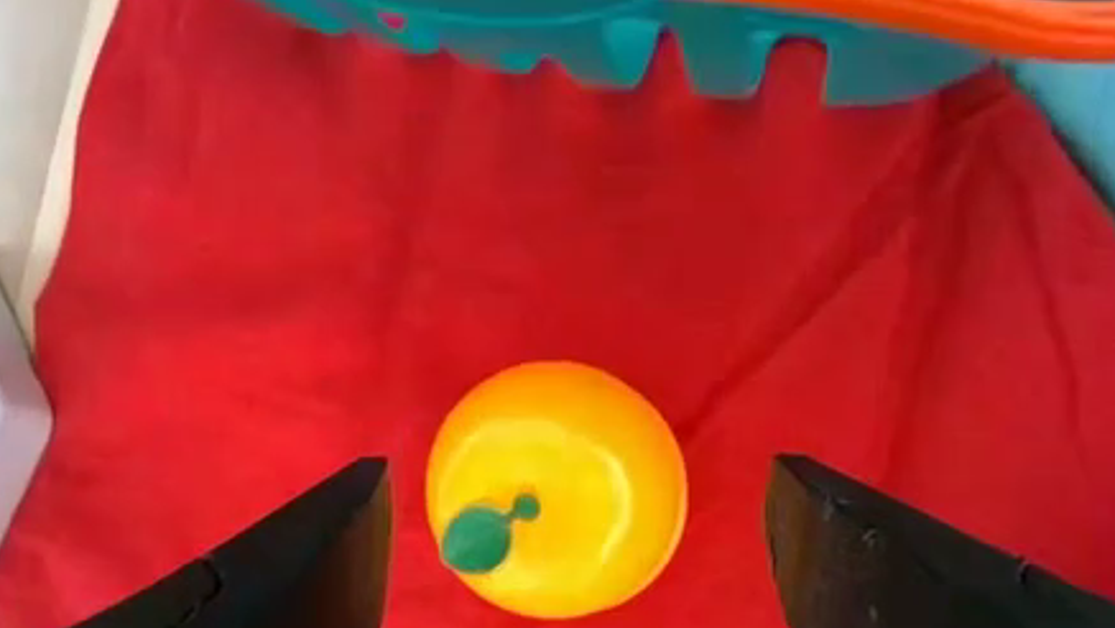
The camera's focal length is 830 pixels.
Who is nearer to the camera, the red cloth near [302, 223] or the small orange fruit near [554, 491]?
The small orange fruit.

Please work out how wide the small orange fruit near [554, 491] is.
About 50 millimetres.

